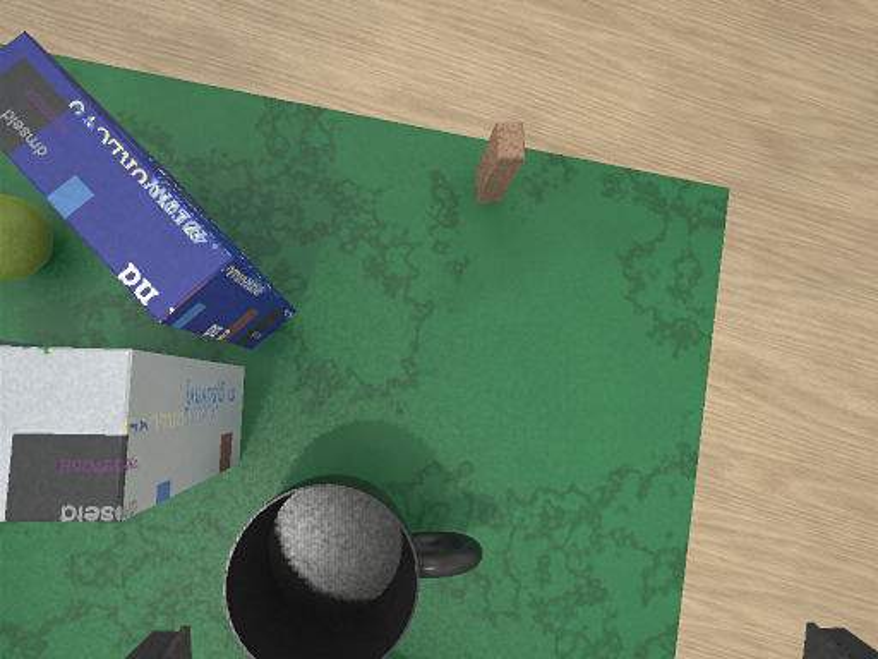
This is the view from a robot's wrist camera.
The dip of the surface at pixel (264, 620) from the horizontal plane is 86 degrees.
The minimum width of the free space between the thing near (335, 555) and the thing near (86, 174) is 6.6 cm.
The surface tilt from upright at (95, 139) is 90 degrees.
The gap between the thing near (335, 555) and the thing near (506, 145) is 14.9 cm.
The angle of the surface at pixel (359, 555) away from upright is 90 degrees.
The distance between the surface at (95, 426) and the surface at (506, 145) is 18.6 cm.
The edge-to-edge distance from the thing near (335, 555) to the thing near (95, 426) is 2.4 cm.
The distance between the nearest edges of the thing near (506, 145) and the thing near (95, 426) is 14.6 cm.
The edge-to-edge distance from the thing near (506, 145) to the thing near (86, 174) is 10.9 cm.
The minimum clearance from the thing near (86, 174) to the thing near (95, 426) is 0.9 cm.
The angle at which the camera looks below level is 83 degrees.
